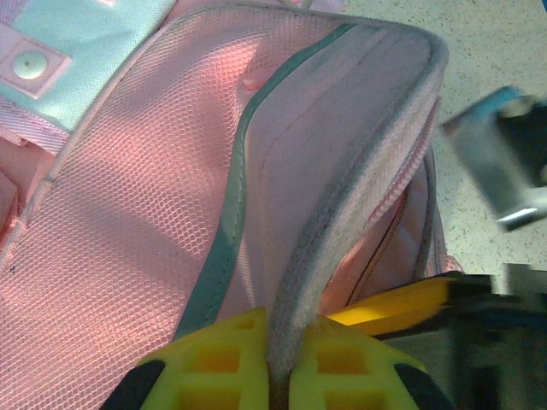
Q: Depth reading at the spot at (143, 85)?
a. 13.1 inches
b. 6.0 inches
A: b
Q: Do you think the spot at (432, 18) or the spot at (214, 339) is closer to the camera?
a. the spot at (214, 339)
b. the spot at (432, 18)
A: a
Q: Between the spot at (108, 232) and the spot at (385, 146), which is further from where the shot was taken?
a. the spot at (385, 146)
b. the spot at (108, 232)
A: b
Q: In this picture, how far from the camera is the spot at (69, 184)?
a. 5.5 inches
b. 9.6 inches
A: a
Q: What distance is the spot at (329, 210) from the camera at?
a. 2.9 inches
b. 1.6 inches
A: a
